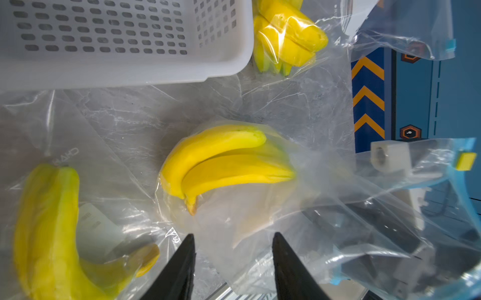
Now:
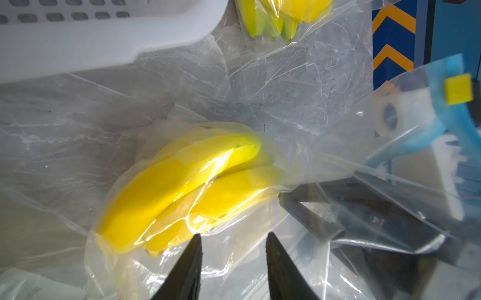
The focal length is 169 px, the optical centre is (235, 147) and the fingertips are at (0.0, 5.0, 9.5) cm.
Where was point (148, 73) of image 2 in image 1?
[191, 87]
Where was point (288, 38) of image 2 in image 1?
[284, 75]
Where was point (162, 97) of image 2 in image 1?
[197, 104]
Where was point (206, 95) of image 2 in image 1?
[225, 106]
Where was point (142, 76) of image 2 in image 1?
[187, 89]
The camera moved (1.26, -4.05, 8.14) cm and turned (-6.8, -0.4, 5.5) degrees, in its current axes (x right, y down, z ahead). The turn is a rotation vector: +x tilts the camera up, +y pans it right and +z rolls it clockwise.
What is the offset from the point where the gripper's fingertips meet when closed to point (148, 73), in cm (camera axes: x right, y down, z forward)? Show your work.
In image 1: (191, 87)
Lens distortion: small
Corrected for the turn = (191, 87) rotated by (6.8, 0.4, -5.5) degrees = (183, 68)
Shift in x = 183 - 148 = 35 px
Pixels from centre = 183 - 235 = -52 px
Depth = (focal length * move right - pixels from centre * move ahead) / shift = (169 * 1.26 - (-52) * 8.14) / 35 = (212.94 - (-423.28)) / 35 = 636.22 / 35 = 18.2 cm
Right of the camera ~ -9.4 cm
Down from the camera ~ -7.4 cm
Offset = (right, down, depth) - fingertips = (-9.4, -7.4, 18.2) - (0.0, 5.0, 9.5) = (-9.4, -12.4, 8.7) cm
Would closing now pinch that exact spot? no
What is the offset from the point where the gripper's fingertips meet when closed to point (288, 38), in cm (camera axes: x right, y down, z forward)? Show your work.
In image 1: (284, 75)
Lens distortion: small
Corrected for the turn = (284, 75) rotated by (6.8, 0.4, -5.5) degrees = (280, 45)
Shift in x = 280 - 288 = -8 px, too small to triangulate
Estimated depth ~ 22.1 cm
Right of the camera ~ 7.0 cm
Down from the camera ~ -13.4 cm
Offset = (right, down, depth) - fingertips = (7.0, -13.4, 22.1) - (0.0, 5.0, 9.5) = (7.0, -18.4, 12.6) cm
Would closing now pinch that exact spot? no
